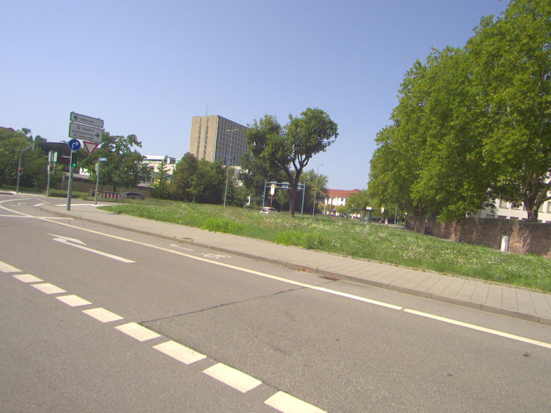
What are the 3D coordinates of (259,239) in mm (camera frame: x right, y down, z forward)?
(-642, 1316, 14322)

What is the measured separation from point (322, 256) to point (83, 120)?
621 inches

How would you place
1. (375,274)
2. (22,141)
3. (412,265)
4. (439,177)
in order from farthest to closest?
(22,141) → (439,177) → (412,265) → (375,274)

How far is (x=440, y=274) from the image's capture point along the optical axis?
396 inches

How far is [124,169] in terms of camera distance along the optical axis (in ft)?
179

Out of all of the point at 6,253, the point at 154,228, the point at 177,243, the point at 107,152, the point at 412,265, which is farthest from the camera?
the point at 107,152

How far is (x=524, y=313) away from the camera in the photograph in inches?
260

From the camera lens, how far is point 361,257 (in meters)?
11.7

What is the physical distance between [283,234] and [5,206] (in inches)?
641

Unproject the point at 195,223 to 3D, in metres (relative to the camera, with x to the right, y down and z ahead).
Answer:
(-3.93, 0.79, 16.88)

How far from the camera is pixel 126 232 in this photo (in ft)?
45.1

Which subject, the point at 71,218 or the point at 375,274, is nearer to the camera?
the point at 375,274

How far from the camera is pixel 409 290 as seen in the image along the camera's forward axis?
7.84 metres

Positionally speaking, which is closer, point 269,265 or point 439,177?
point 269,265

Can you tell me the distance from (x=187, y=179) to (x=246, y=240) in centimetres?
6482

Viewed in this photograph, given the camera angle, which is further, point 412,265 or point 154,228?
point 154,228

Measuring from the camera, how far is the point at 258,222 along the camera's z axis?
19.6 m

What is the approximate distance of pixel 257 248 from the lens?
1202 centimetres

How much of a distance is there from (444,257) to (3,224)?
49.8ft

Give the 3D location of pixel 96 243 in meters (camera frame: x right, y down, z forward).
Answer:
(-5.07, 1.02, 9.86)

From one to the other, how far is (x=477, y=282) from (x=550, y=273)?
11.2 ft

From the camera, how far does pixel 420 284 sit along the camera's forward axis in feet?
27.6

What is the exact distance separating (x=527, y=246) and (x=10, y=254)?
27.5 m
